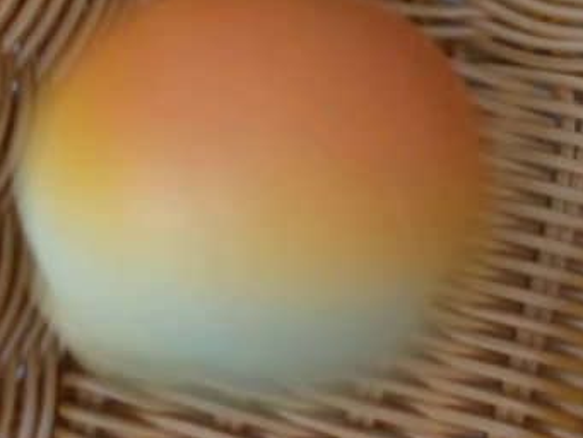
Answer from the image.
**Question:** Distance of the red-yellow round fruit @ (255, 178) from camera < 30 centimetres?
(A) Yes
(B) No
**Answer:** A

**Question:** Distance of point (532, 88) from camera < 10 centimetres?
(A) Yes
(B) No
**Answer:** B

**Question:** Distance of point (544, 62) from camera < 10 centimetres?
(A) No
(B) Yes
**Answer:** A

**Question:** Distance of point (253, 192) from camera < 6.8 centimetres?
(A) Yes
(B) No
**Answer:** B

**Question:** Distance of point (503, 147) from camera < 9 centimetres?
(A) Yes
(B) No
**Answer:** B

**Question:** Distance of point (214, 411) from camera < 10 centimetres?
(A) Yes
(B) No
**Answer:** B

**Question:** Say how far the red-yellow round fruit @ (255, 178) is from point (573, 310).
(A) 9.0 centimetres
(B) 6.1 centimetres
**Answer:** A

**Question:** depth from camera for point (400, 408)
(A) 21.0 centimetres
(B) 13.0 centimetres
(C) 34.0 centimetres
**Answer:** A

